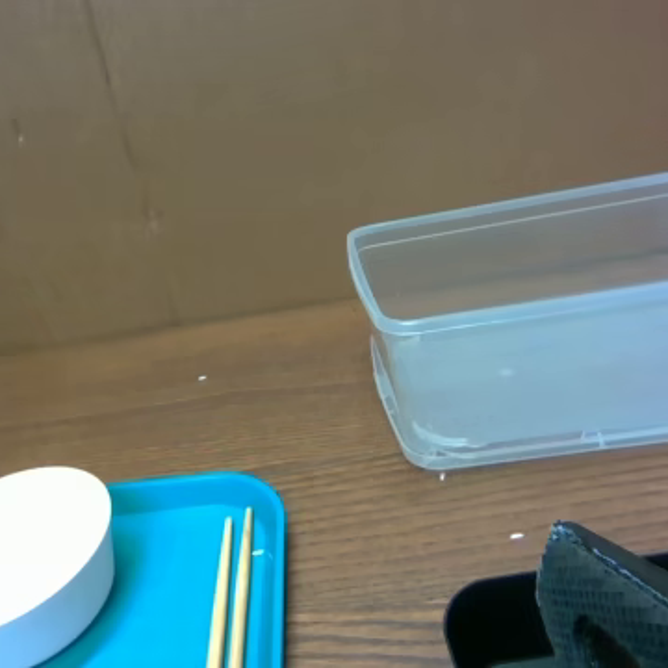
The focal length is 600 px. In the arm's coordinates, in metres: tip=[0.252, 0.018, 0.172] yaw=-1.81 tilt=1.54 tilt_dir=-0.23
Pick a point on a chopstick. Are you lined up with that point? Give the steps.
Chopstick: pixel (227, 531)
Going straight down, the gripper lands: below the picture
Error right in the picture ≈ -0.052 m
Error up in the picture ≈ 0.196 m
Picture right, in the arm's axes = (cos(yaw), sin(yaw)) = (cos(-1.81), sin(-1.81)) = (-0.237, -0.972)
Picture up, in the arm's axes = (-sin(yaw), cos(yaw)) = (0.972, -0.237)
Move = error right * picture right + error up * picture up = -0.052 * (-0.237, -0.972) + 0.196 * (0.972, -0.237) = (0.203, 0.004) m
Target = tip + move = (0.252, 0.018) + (0.203, 0.004) = (0.455, 0.022) m
Length of the move = sqrt(0.203^2 + 0.004^2) = 0.203 m
Lined up (within 0.02 m)? 0.203 >= 0.02, so no
